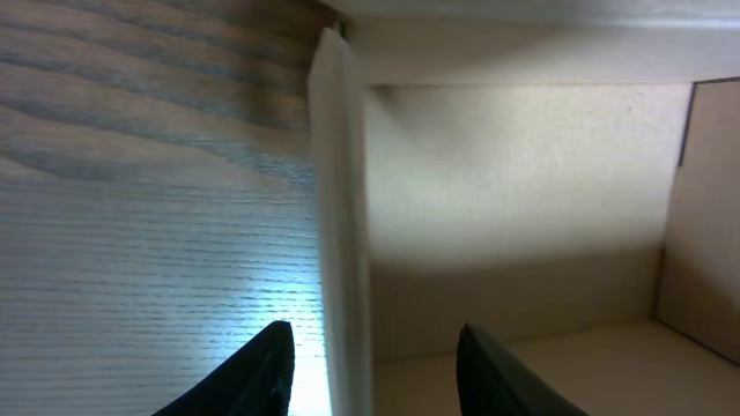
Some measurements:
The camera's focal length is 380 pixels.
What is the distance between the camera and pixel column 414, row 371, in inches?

Approximately 7.0 inches.

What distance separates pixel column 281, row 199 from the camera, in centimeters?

Around 15.7 centimeters.

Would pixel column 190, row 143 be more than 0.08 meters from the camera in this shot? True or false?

true

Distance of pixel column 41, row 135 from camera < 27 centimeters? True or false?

true

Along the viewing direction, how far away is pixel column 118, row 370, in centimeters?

16.1 centimeters, roughly.

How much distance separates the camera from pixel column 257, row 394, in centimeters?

Looks like 7.0 centimeters.

